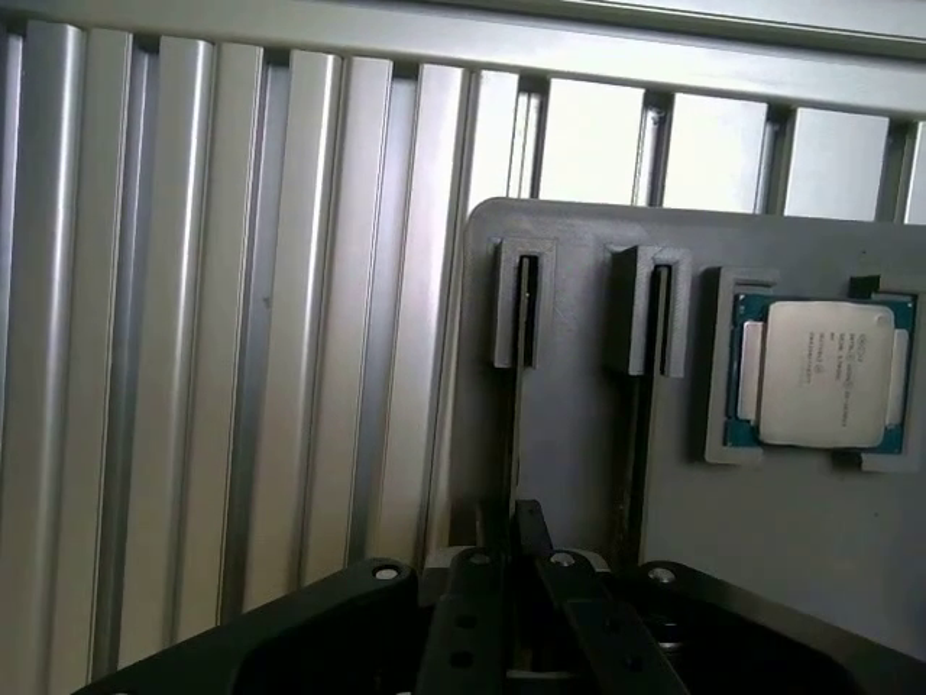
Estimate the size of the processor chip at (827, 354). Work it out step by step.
Physical size ≈ 4.2 cm
Endpoints: (820, 446), (832, 302)
Size in pixels = √((832 - 820)² + (446 - 302)²) = 144 px
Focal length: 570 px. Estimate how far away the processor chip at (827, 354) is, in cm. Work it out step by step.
Distance = focal length · physical size / size in pixels = 570 · 4.2 / 144 = 16.6 cm
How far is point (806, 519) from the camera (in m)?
0.179
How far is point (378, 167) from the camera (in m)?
0.178
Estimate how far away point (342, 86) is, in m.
0.177
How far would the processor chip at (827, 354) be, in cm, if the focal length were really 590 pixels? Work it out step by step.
Distance = focal length · physical size / size in pixels = 590 · 4.2 / 144 = 17.2 cm
